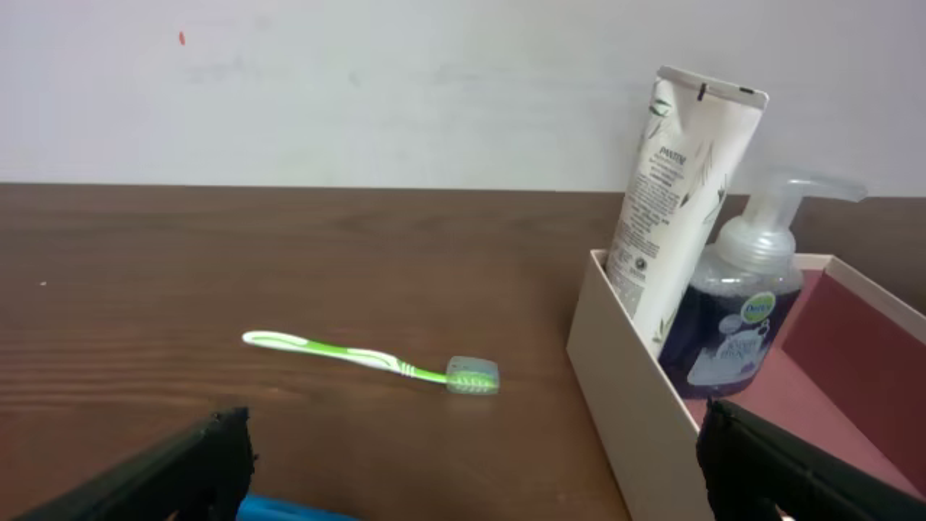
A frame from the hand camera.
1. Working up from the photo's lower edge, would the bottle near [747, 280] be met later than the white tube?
No
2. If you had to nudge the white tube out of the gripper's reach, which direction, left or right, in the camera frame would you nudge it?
Right
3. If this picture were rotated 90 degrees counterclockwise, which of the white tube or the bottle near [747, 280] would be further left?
The white tube
